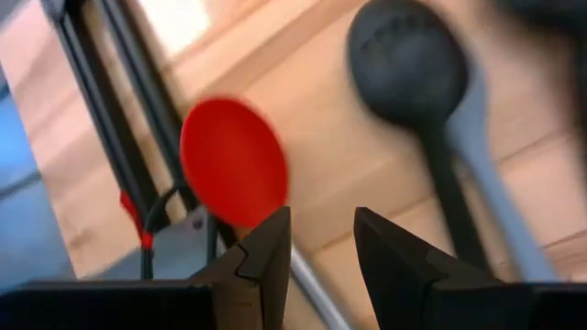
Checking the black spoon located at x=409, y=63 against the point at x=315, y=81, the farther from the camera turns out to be the point at x=315, y=81.
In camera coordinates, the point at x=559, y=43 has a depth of 192 millimeters.
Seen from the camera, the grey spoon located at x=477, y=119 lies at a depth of 203 millimeters.
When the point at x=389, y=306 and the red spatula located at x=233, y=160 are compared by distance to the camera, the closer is the point at x=389, y=306.
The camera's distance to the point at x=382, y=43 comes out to 212 millimeters.
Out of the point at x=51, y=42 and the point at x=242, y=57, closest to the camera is the point at x=242, y=57.
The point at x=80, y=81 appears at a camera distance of 288 millimeters.
